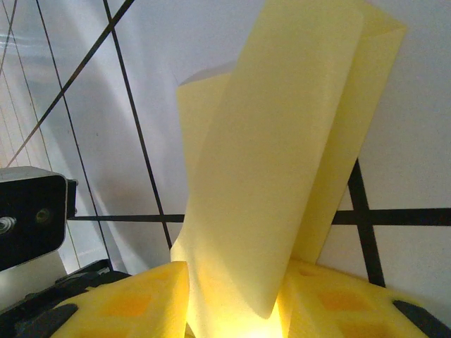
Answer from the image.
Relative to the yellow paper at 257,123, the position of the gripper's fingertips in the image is lower.
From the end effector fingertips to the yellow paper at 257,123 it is 2 in.
